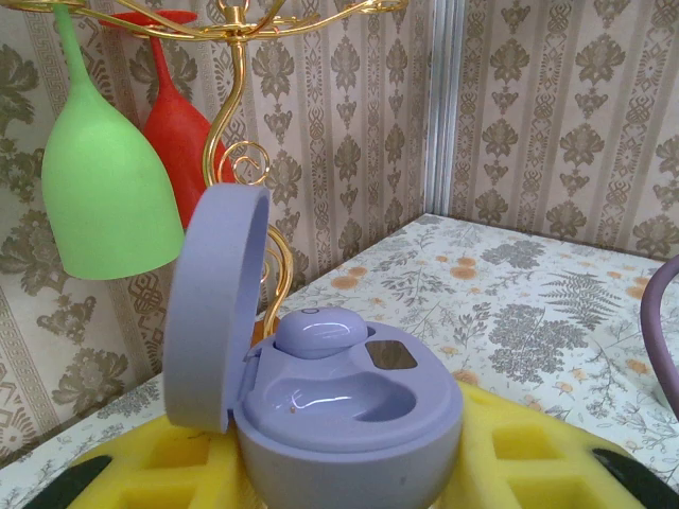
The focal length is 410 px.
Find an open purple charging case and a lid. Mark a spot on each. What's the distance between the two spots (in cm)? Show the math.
Open purple charging case: at (354, 425), depth ≈ 5.7 cm
Lid: at (211, 308), depth ≈ 5.1 cm
Difference across the image ≈ 2.5 cm
Depth difference = 5.7 − 5.1 = 0.6 cm
Total distance = √(difference across the image² + depth difference²) = √(2.5² + 0.6²) = 2.6 cm
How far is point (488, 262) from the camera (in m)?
0.661
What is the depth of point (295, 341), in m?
0.081
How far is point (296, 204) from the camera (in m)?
0.577
